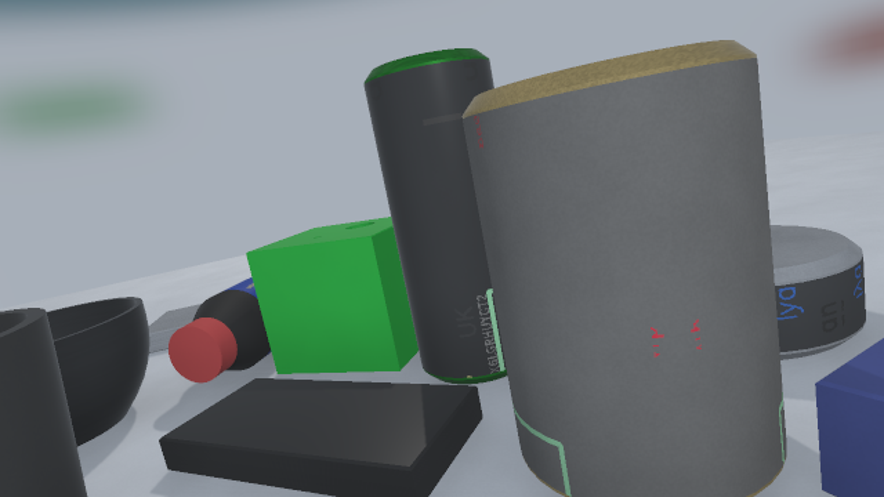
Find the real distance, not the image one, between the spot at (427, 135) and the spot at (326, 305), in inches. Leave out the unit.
4.1
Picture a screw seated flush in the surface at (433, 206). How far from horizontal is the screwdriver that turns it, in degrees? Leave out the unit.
0
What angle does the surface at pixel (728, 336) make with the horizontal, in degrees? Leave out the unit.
90
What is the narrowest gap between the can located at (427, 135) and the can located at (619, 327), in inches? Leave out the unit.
1.2
